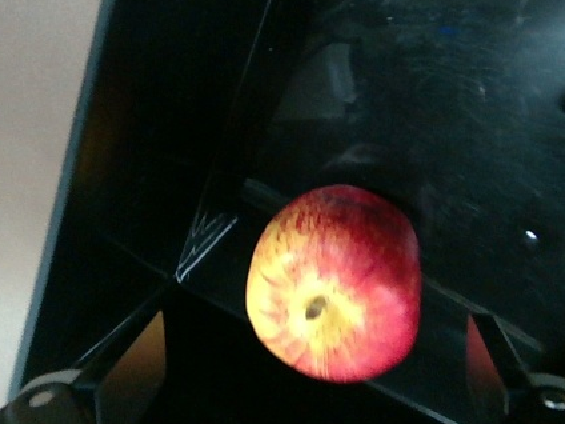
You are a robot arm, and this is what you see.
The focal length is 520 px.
How wide should I open the fingers to get around the apple located at (333, 283)?
6.5 centimeters
Depth to the apple located at (333, 283), please.
It's roughly 18.5 centimeters from the lens.
